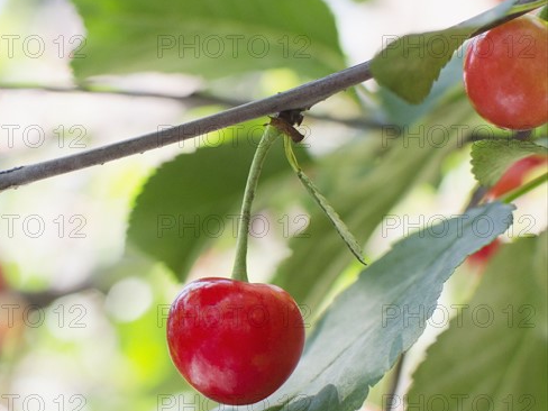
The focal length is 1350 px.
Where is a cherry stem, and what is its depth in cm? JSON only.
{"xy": [248, 201], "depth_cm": 18.1}
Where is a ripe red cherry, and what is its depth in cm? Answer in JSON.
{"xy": [235, 338], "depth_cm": 17.9}
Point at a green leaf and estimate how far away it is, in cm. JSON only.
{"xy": [319, 382], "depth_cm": 19.0}
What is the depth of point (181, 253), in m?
0.28
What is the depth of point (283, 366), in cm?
18.1
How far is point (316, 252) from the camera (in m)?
0.26
